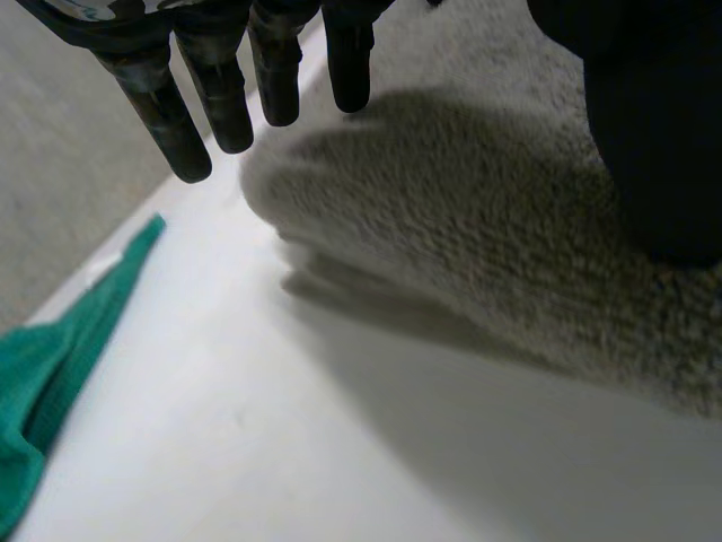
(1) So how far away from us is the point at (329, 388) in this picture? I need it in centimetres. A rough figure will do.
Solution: About 17 cm.
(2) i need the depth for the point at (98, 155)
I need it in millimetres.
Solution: It's about 574 mm away.
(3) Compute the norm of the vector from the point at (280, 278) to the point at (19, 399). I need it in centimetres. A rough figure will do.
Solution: ~17 cm
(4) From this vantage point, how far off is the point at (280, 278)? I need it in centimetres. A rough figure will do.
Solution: Approximately 24 cm.
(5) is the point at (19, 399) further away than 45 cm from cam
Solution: No
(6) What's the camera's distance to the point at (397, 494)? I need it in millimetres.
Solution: It's roughly 132 mm from the lens.
